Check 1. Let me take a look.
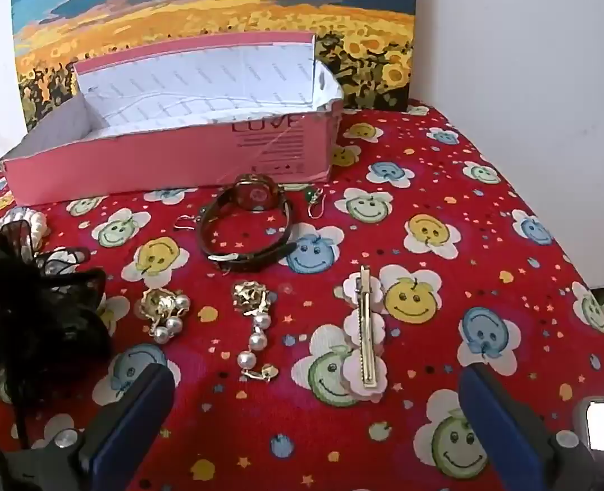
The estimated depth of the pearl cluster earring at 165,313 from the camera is 15.0 cm.
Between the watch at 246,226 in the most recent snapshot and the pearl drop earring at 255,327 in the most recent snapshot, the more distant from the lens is the watch.
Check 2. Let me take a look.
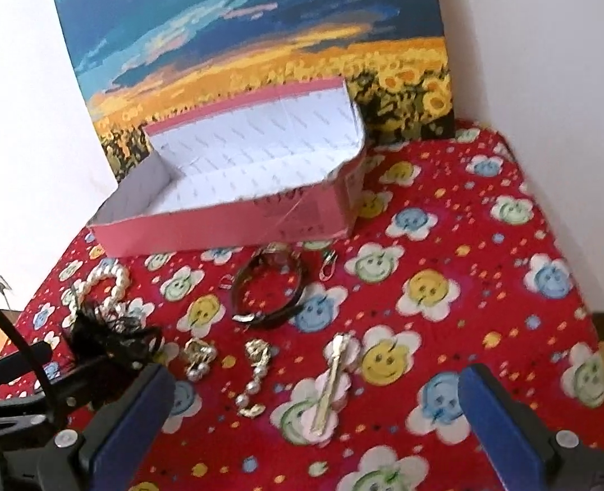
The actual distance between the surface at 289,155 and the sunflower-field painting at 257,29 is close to 15.6 cm.
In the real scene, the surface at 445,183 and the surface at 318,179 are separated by 12.2 cm, point to point.
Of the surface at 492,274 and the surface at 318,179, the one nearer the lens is the surface at 492,274.
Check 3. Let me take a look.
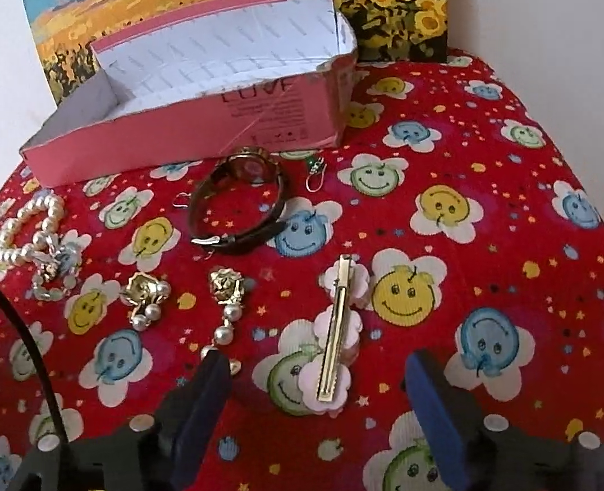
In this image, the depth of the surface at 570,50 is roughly 28.0 cm.
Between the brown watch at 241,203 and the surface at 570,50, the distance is 44.1 cm.
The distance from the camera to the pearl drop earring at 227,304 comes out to 14.7 cm.
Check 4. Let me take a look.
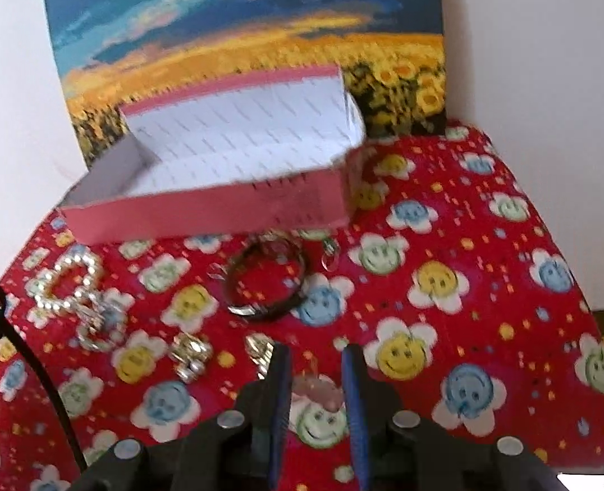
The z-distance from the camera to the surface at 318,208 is 24.0 cm.
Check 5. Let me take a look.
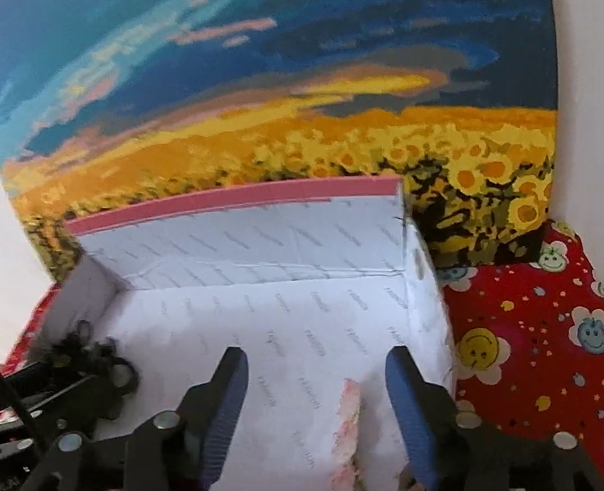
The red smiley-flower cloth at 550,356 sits 15.9 cm from the camera.
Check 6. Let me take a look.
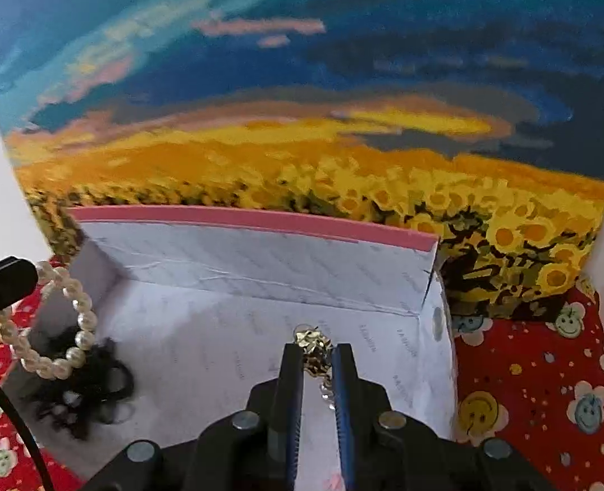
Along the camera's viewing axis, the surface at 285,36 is 14.3 cm out.
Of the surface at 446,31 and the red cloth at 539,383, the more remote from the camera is the red cloth at 539,383.
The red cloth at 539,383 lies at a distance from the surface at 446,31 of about 21.0 cm.
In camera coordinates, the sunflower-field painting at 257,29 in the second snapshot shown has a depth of 32.4 cm.
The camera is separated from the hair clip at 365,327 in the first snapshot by 13.8 cm.
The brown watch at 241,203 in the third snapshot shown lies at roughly 18.8 cm from the camera.
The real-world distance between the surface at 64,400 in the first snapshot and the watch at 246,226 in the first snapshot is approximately 13.8 cm.
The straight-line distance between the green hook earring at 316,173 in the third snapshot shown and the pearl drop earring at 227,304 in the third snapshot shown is 8.9 cm.
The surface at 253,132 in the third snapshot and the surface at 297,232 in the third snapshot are 7.6 cm apart.
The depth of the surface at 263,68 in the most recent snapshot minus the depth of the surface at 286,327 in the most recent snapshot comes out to -7.6 cm.
